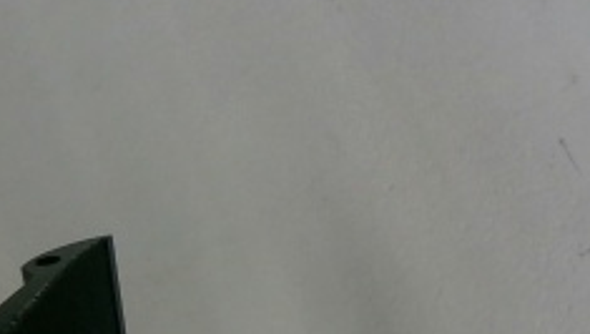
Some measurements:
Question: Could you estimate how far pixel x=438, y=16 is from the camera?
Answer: 9.4 inches.

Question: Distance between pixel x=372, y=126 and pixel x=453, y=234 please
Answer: 2.2 inches.

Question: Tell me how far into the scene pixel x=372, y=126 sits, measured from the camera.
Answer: 9.0 inches.

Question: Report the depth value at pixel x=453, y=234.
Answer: 8.5 inches.

